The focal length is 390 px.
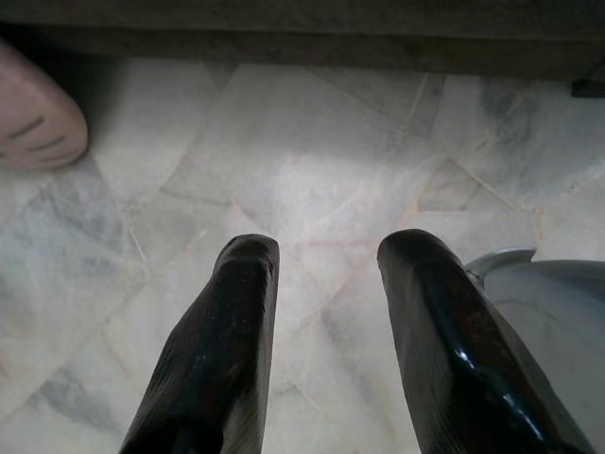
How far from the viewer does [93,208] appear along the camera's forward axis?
29.60 inches

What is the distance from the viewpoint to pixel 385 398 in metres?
0.597

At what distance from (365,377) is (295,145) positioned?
39.8 cm

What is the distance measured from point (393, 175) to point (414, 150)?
0.166 ft

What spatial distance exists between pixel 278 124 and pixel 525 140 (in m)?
0.393

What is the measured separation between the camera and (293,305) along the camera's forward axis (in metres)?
0.638

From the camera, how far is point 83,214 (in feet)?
2.483

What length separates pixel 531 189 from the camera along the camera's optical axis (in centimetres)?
56.7

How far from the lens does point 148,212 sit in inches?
28.21

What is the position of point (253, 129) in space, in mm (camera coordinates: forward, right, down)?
(682, -92, -171)

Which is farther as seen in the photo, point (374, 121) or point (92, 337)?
point (92, 337)

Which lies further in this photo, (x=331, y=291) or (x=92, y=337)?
(x=92, y=337)

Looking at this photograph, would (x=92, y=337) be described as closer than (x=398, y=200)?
No

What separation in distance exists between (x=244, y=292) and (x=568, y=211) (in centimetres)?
62.6

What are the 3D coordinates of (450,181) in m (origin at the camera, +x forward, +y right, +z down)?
(0.595, 0.225, -0.069)

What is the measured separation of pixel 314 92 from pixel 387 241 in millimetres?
608

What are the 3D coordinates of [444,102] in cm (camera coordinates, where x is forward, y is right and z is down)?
(60.7, 22.1, -19.5)

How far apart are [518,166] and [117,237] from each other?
0.706m

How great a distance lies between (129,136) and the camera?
29.95 inches

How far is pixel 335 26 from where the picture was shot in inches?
15.21

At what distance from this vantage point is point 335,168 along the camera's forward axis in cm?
63.8
